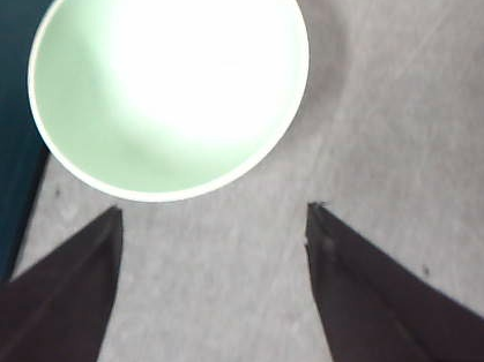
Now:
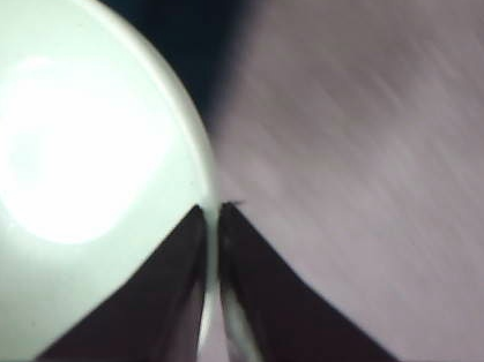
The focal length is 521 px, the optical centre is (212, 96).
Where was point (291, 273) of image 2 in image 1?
on the gripper
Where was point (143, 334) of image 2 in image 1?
on the gripper
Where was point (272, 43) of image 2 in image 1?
out of view
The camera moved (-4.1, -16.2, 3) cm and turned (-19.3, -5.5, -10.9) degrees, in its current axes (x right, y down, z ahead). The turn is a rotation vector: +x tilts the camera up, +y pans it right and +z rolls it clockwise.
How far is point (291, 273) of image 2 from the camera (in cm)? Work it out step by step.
Same point in image 1: it moves with the camera, so can't triangulate
Estimated depth ≈ 9.0 cm
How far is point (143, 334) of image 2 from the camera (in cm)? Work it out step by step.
Same point in image 1: it moves with the camera, so can't triangulate
Estimated depth ≈ 7.2 cm
